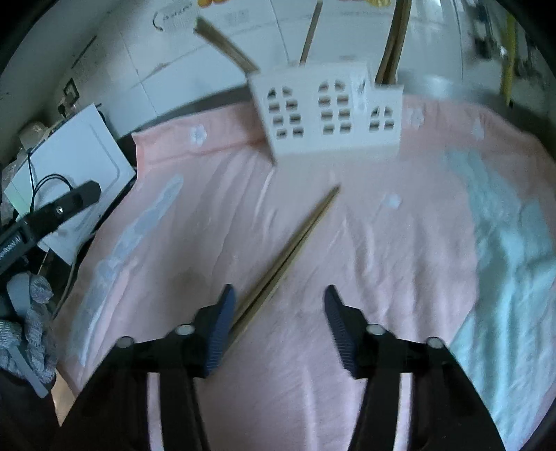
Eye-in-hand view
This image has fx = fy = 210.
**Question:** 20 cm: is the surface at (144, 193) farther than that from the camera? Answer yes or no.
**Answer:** yes

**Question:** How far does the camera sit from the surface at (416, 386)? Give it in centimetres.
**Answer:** ~5.2 cm

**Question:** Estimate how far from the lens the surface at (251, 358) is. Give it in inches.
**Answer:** ~5.8 in

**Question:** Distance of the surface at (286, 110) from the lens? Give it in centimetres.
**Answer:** ~23.0 cm

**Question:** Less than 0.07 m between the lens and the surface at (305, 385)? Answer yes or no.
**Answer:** no

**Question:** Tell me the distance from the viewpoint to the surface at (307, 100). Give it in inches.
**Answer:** ~8.5 in

